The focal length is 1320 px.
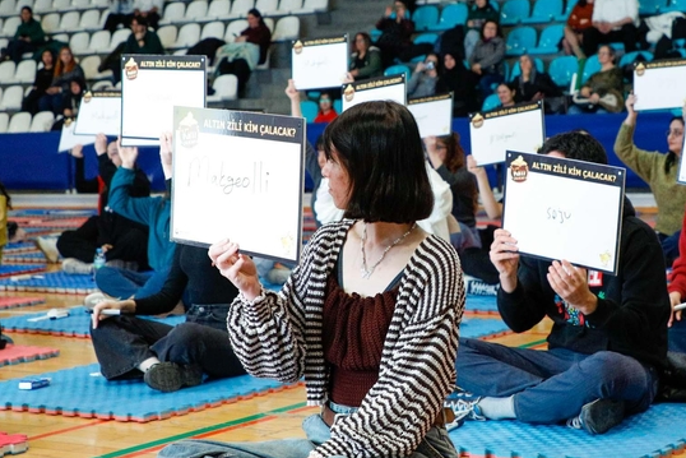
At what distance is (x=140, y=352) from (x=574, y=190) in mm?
2429

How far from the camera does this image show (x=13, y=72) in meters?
18.8

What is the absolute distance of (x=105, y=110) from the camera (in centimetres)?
835

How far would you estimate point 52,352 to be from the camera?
23.6 ft

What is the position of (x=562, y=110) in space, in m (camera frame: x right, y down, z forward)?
(2.14, -1.16, 12.72)

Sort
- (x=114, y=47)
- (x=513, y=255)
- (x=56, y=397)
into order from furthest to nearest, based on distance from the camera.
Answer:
(x=114, y=47)
(x=56, y=397)
(x=513, y=255)

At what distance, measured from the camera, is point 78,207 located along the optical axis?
596 inches

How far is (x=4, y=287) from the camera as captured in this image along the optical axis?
9937mm

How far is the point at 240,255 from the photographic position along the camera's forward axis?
3391 millimetres

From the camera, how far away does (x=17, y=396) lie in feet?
19.6

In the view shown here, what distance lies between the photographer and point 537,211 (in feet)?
15.6

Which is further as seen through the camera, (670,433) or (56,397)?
(56,397)

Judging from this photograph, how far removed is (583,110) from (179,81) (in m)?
6.62

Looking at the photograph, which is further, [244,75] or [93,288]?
[244,75]

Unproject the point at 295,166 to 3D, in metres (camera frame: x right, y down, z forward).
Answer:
(-0.13, -0.18, 3.73)

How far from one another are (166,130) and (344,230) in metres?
3.08

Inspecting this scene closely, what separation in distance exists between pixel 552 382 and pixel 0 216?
6.14m

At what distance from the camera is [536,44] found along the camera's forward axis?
1434 centimetres

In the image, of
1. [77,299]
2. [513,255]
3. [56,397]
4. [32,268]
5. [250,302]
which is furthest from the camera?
[32,268]

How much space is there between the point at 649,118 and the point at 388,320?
907cm

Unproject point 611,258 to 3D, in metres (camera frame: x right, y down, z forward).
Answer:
(0.94, 0.10, 4.60)

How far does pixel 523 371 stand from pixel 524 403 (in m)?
0.18

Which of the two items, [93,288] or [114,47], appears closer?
[93,288]
